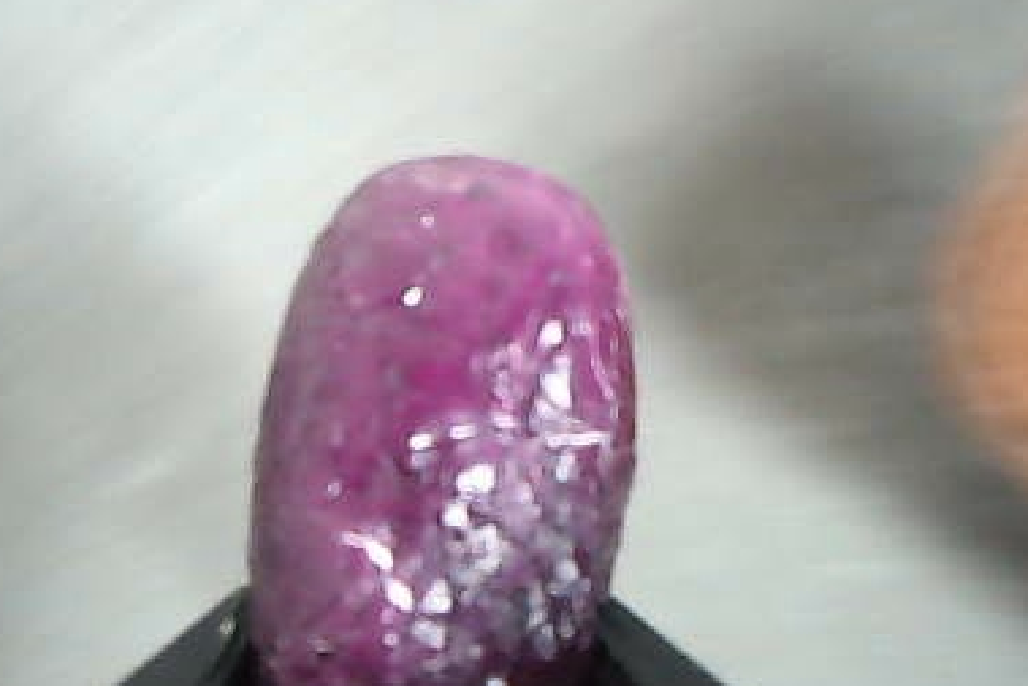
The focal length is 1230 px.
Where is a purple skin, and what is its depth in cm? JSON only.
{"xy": [443, 462], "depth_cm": 9.6}
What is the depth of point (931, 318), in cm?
34.9
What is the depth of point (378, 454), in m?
0.097
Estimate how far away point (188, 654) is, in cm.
11.1
